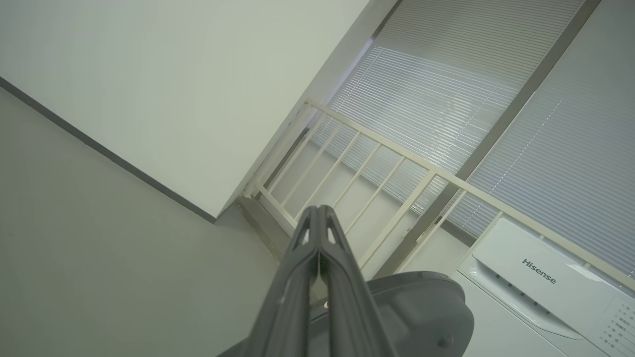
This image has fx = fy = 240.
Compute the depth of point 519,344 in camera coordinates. 38.7 cm
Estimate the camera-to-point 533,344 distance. 37.8 cm
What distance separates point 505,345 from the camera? 39.7 cm
